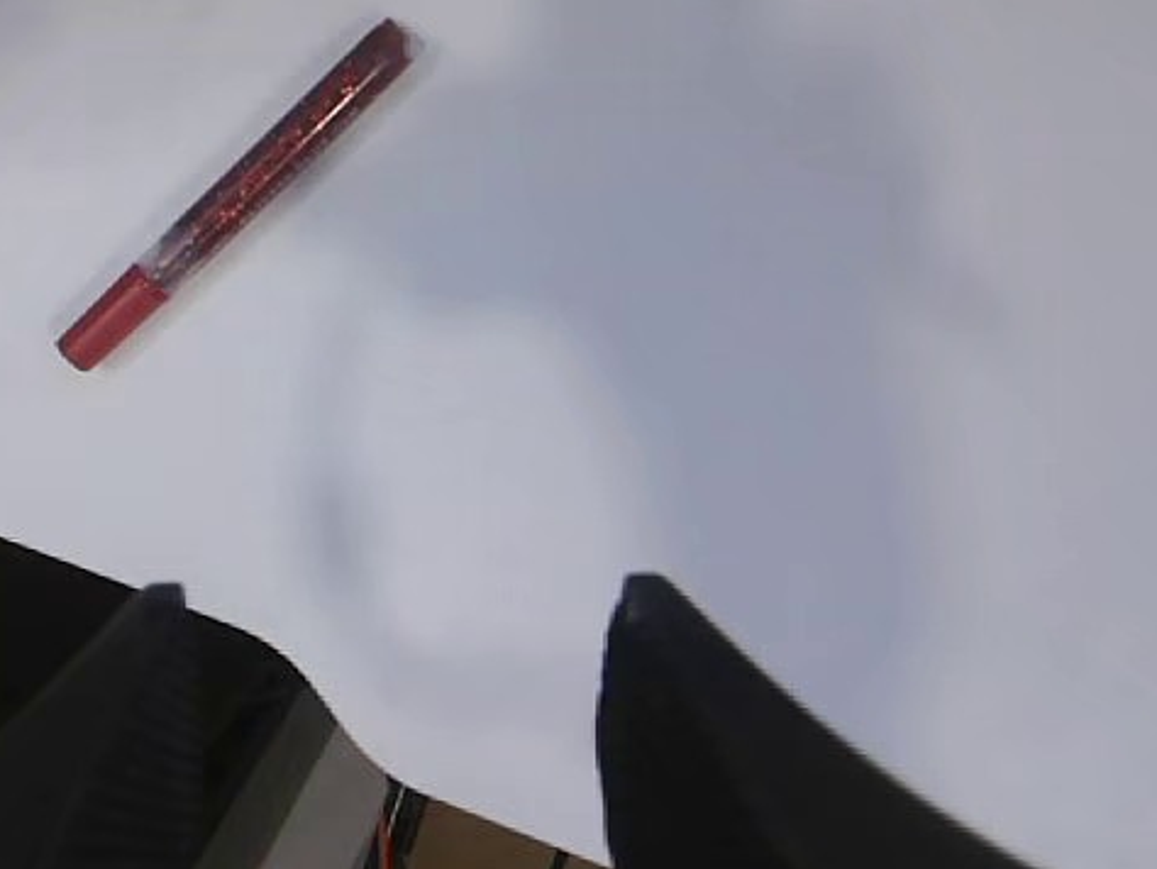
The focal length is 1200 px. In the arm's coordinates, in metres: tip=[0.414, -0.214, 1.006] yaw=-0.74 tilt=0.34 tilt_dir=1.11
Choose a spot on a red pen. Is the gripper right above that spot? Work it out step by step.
Red pen: pixel (379, 59)
Where the gripper would land: (449, 371)
Error right in the picture ≈ -0.020 m
Error up in the picture ≈ 0.086 m
Picture right, in the arm's axes = (cos(yaw), sin(yaw)) = (cos(-0.74), sin(-0.74)) = (0.738, -0.674)
Picture up, in the arm's axes = (-sin(yaw), cos(yaw)) = (0.674, 0.738)
Move = error right * picture right + error up * picture up = -0.020 * (0.738, -0.674) + 0.086 * (0.674, 0.738) = (0.043, 0.077) m
Goal = tip + move = (0.414, -0.214) + (0.043, 0.077) = (0.457, -0.137) m
Length of the move = sqrt(0.043^2 + 0.077^2) = 0.088 m
Lined up (within 0.02 m)? 0.088 >= 0.02, so no
